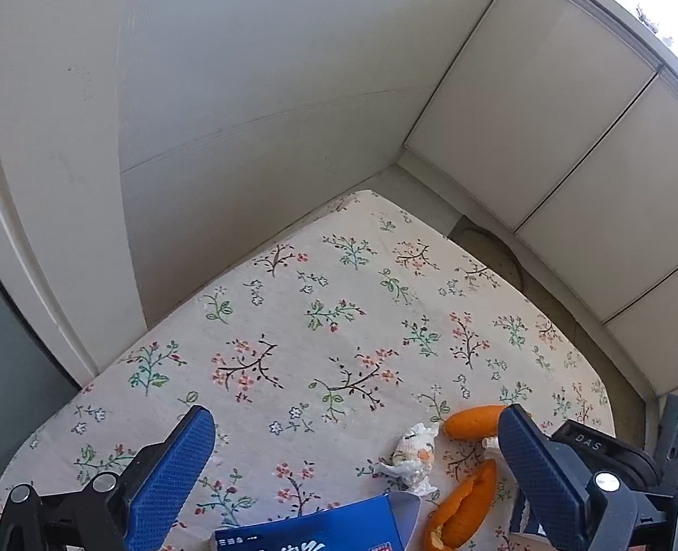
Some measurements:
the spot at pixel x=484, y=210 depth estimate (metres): 0.929
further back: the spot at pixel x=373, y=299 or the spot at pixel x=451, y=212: spot at pixel x=451, y=212
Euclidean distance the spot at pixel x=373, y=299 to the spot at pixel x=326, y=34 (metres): 0.329
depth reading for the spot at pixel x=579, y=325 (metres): 0.896
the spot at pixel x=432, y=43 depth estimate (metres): 0.582
